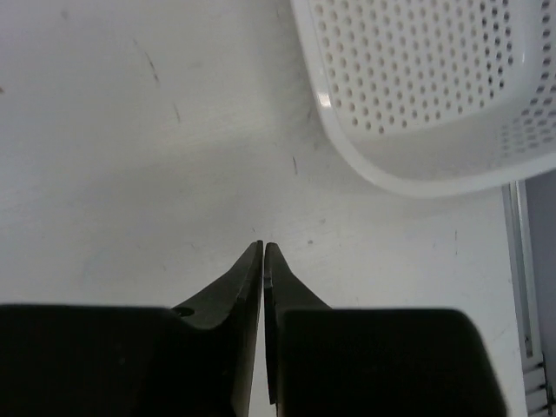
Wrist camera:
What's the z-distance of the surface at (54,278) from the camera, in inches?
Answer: 10.9 inches.
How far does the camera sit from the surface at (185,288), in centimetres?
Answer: 29.5 centimetres.
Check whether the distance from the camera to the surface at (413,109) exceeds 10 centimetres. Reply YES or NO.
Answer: YES.
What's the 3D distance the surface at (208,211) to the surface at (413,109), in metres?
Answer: 0.198 metres.
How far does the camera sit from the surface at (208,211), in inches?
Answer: 11.2 inches.
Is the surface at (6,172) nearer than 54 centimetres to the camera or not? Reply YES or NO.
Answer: YES.
